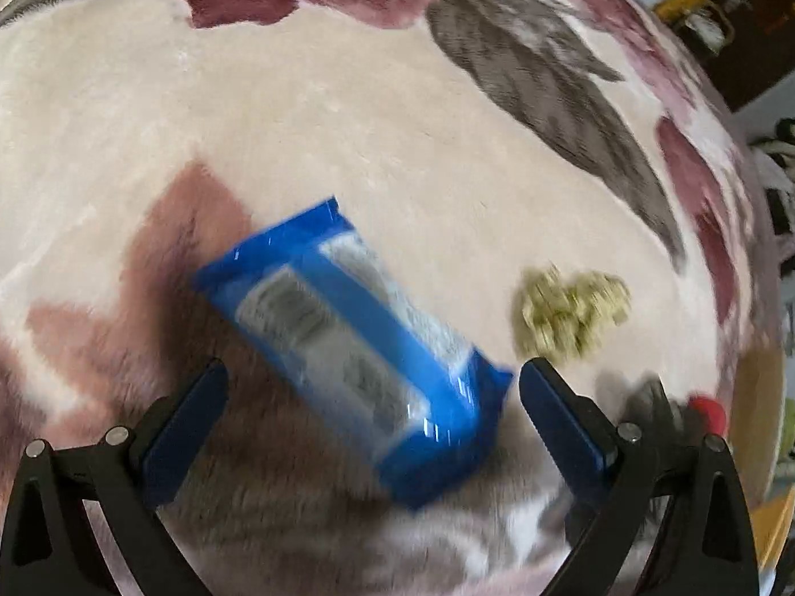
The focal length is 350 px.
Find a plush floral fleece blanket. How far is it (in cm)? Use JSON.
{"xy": [158, 69], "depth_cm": 16.4}
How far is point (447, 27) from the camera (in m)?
0.238
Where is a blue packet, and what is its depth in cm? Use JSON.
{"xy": [406, 391], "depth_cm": 10.8}
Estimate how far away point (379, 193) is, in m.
0.175
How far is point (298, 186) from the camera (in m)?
0.164
